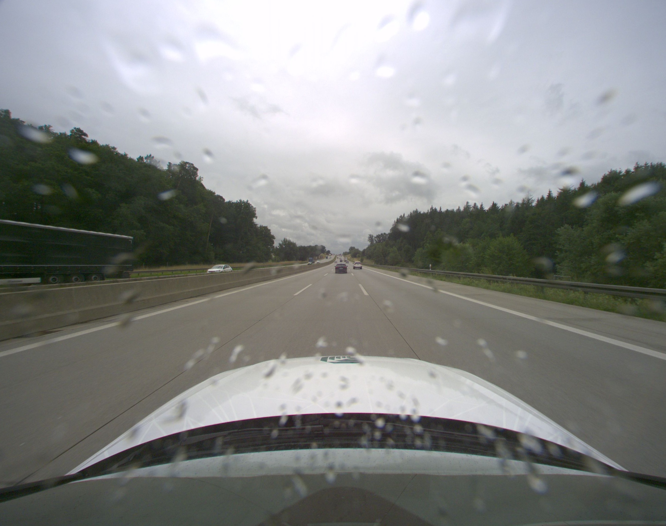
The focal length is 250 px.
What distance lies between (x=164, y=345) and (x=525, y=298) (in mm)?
12247

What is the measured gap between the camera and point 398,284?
56.6 feet

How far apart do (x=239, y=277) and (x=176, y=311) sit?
9661 mm

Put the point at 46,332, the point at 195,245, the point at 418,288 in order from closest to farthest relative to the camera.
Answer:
1. the point at 46,332
2. the point at 418,288
3. the point at 195,245

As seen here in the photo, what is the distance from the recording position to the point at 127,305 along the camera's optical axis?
8.44m

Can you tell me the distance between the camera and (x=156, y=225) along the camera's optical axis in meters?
63.2

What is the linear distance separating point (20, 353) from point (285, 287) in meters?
12.0

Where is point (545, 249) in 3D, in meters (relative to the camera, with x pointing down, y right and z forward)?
(-2.92, 52.79, 63.18)

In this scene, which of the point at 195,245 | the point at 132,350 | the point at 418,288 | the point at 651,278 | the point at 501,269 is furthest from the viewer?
the point at 195,245

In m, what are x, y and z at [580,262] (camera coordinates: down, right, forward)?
(0.07, 30.12, 30.90)

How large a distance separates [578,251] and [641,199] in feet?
24.7

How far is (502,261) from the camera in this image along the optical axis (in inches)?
1638

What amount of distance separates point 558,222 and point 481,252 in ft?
96.7

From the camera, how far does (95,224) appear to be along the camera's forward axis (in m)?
50.9

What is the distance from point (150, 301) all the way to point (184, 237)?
69.6 metres

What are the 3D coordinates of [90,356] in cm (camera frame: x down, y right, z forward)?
(158, -417, 420)

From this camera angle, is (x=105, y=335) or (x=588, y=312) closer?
(x=105, y=335)

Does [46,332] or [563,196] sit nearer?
[46,332]

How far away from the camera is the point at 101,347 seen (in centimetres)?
464

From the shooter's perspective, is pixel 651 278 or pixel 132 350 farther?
pixel 651 278

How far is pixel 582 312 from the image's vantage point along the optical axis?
24.0 ft

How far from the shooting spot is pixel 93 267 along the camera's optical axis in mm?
18756

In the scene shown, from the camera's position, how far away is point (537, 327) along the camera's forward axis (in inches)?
227
